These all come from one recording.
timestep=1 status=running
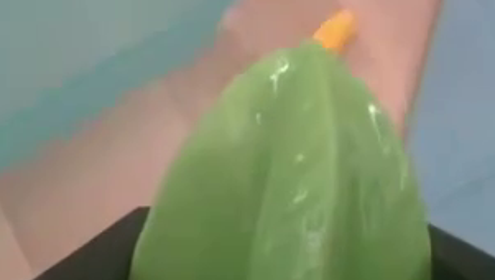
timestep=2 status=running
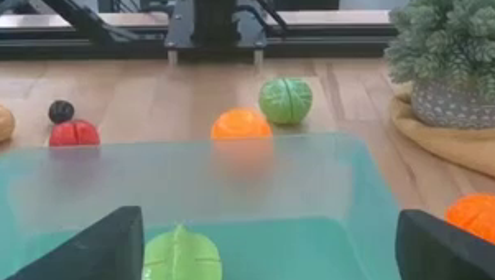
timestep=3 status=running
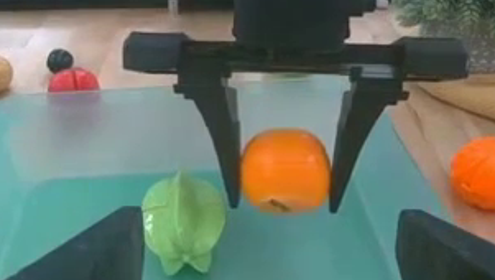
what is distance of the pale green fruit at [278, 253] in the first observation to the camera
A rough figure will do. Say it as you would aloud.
eight centimetres
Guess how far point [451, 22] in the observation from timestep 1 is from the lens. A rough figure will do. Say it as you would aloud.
twenty-seven centimetres
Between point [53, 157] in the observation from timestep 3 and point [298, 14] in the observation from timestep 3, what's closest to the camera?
point [298, 14] in the observation from timestep 3
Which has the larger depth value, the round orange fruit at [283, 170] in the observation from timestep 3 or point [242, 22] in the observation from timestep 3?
the round orange fruit at [283, 170] in the observation from timestep 3
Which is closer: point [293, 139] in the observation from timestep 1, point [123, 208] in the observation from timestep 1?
point [293, 139] in the observation from timestep 1
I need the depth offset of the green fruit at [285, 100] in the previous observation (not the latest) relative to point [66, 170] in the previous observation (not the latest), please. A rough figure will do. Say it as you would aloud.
fifteen centimetres
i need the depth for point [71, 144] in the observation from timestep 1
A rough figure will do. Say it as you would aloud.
twenty-five centimetres
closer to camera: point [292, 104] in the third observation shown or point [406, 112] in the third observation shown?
point [292, 104] in the third observation shown
